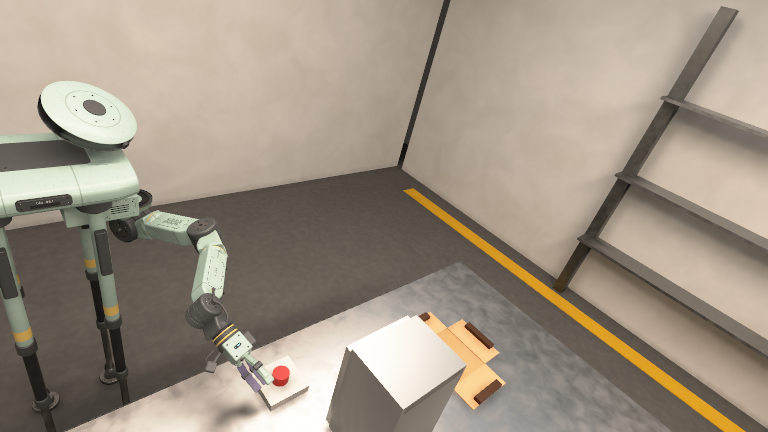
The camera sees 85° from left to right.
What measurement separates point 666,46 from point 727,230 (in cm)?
124.8

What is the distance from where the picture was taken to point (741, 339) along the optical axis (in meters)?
2.551

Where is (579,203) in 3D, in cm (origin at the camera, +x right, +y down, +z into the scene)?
(158.1, -10.1, 339.5)

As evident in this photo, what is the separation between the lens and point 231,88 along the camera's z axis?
3.086m

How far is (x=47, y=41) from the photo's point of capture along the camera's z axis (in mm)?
2277

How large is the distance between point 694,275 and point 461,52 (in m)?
2.619

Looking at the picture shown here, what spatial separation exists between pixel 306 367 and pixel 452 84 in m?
3.419

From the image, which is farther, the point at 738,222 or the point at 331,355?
the point at 738,222

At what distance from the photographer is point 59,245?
2.638 meters

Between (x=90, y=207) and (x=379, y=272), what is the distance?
7.107 ft

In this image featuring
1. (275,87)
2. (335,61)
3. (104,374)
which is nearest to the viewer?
(104,374)

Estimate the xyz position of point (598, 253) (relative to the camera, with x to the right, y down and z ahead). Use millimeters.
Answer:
(1718, 300, 3362)

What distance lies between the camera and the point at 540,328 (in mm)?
1683

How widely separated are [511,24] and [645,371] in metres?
2.862

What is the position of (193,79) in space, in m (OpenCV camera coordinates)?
(-1.306, -0.936, 2.878)

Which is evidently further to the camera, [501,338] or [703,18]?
[703,18]

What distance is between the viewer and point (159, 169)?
3.065m

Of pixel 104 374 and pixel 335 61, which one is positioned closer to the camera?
pixel 104 374

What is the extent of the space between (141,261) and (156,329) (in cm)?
59.6

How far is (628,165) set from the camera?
293.1 cm

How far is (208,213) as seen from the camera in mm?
3273

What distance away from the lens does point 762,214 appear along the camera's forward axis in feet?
8.464

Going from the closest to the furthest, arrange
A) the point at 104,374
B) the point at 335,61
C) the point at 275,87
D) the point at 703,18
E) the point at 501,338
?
the point at 501,338
the point at 104,374
the point at 703,18
the point at 275,87
the point at 335,61
